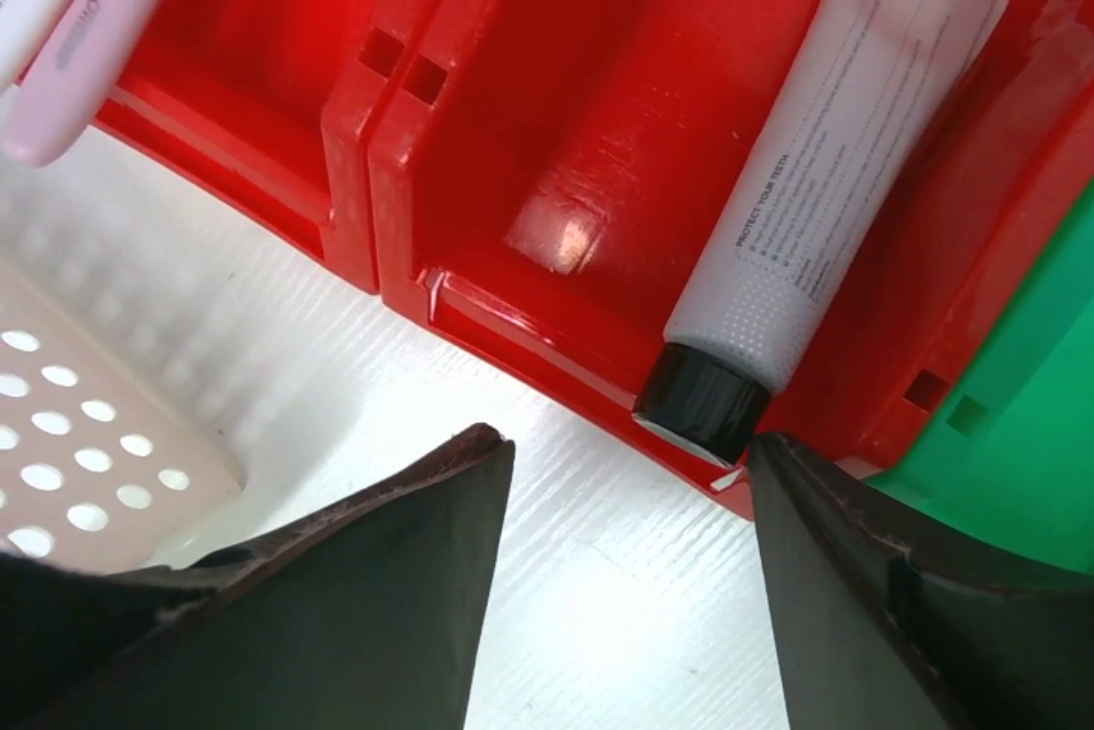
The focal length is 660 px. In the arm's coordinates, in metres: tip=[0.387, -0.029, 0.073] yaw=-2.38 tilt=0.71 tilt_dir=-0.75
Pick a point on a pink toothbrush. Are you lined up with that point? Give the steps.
Pink toothbrush: pixel (46, 76)
Where the gripper would land if lowered vertically: (633, 419)
Gap right in the image ≈ -0.137 m
Gap up in the image ≈ 0.081 m
Image right, in the arm's axes = (cos(yaw), sin(yaw)) = (cos(-2.38), sin(-2.38)) = (-0.724, -0.690)
Image up, in the arm's axes = (-sin(yaw), cos(yaw)) = (0.690, -0.724)
Move = gap right × image right + gap up × image up = -0.137 × (-0.724, -0.690) + 0.081 × (0.690, -0.724) = (0.155, 0.036) m
New position = tip + move = (0.387, -0.029) + (0.155, 0.036) = (0.542, 0.007) m
Length of the move = √(0.155² + 0.036²) = 0.159 m
Lined up (within 0.02 m)? 0.159 ≥ 0.02, so no
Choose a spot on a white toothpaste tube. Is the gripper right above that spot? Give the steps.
White toothpaste tube: pixel (806, 213)
Where the gripper would land if lowered vertically: (633, 419)
Gap right in the image ≈ 0.036 m
Gap up in the image ≈ 0.051 m
Image right, in the arm's axes = (cos(yaw), sin(yaw)) = (cos(-2.38), sin(-2.38)) = (-0.724, -0.690)
Image up, in the arm's axes = (-sin(yaw), cos(yaw)) = (0.690, -0.724)
Move = gap right × image right + gap up × image up = 0.036 × (-0.724, -0.690) + 0.051 × (0.690, -0.724) = (0.009, -0.062) m
New position = tip + move = (0.387, -0.029) + (0.009, -0.062) = (0.396, -0.091) m
Length of the move = √(0.009² + (-0.062)²) = 0.063 m
Lined up (within 0.02 m)? 0.063 ≥ 0.02, so no
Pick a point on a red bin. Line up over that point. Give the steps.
Red bin: pixel (502, 168)
Where the gripper would land if lowered vertically: (633, 419)
Gap right in the image ≈ -0.035 m
Gap up in the image ≈ 0.064 m
Image right, in the arm's axes = (cos(yaw), sin(yaw)) = (cos(-2.38), sin(-2.38)) = (-0.724, -0.690)
Image up, in the arm's axes = (-sin(yaw), cos(yaw)) = (0.690, -0.724)
Move = gap right × image right + gap up × image up = -0.035 × (-0.724, -0.690) + 0.064 × (0.690, -0.724) = (0.070, -0.022) m
New position = tip + move = (0.387, -0.029) + (0.070, -0.022) = (0.457, -0.051) m
Length of the move = √(0.070² + (-0.022)²) = 0.073 m
Lined up already (within 0.02 m)? 0.073 ≥ 0.02, so no
